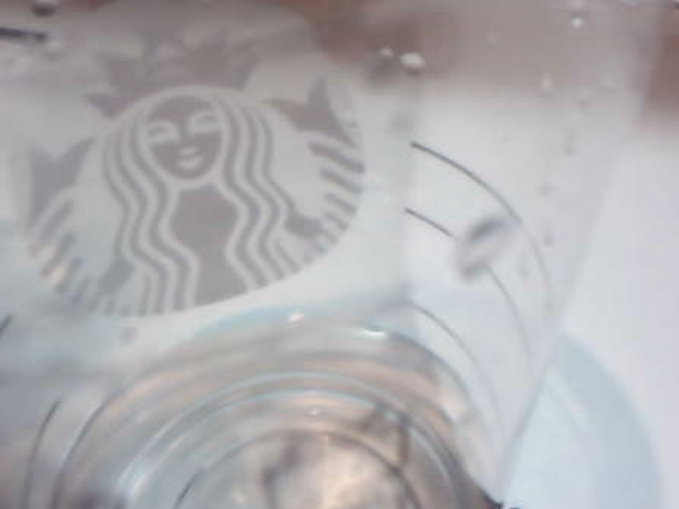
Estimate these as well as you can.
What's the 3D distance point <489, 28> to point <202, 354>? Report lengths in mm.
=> 208
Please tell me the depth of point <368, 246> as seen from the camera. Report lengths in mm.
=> 226
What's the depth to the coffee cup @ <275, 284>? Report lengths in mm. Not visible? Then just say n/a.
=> 214
